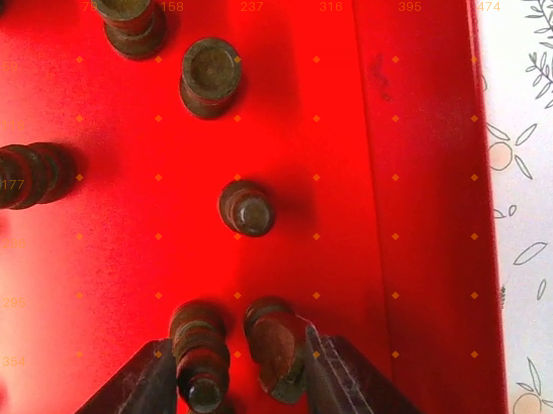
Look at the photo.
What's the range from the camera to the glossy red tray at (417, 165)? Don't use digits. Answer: One hundred five millimetres
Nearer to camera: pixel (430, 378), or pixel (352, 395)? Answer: Pixel (352, 395)
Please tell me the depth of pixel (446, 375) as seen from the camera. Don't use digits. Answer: One hundred six millimetres
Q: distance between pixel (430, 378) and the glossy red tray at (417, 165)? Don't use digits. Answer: Fifty-five millimetres
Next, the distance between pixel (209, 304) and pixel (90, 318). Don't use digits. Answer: Thirty-six millimetres
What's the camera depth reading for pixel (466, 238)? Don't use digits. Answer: Eighty-nine millimetres
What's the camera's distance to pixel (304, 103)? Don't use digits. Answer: One hundred thirty-one millimetres
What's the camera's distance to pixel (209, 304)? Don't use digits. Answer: One hundred thirty-one millimetres
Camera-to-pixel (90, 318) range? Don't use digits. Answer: One hundred twenty-five millimetres
